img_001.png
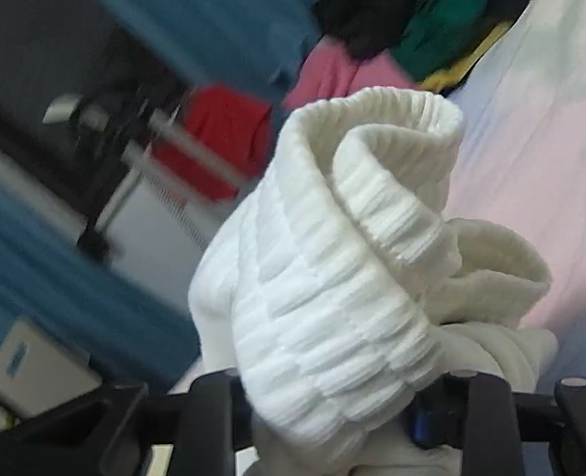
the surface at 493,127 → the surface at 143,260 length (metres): 1.9
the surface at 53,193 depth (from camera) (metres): 2.1
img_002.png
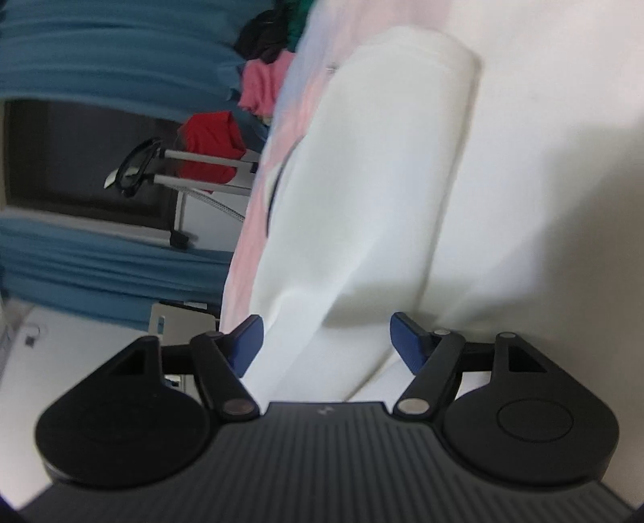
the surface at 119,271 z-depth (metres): 1.8
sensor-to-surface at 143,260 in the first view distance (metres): 2.2
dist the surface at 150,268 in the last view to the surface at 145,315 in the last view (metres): 0.5
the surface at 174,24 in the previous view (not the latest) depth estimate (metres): 1.6
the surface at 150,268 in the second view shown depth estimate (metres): 1.9
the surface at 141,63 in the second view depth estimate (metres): 1.1
